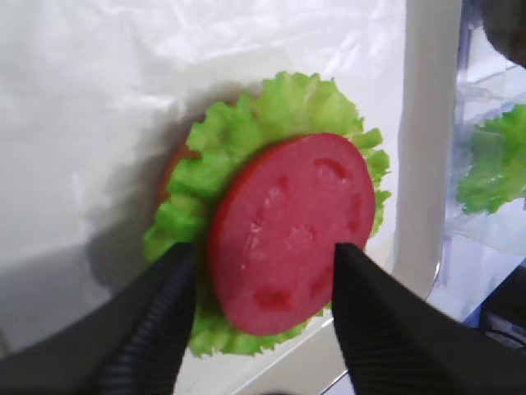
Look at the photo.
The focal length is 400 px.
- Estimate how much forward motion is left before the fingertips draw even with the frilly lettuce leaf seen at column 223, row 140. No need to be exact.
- 1 inch.
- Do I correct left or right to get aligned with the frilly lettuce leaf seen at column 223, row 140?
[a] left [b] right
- a
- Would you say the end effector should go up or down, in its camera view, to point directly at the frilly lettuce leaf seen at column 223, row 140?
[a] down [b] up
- b
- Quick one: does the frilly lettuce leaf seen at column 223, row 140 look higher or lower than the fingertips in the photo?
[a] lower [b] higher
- b
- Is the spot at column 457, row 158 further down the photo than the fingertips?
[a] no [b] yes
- a
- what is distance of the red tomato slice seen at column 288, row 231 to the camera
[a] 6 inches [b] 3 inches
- a
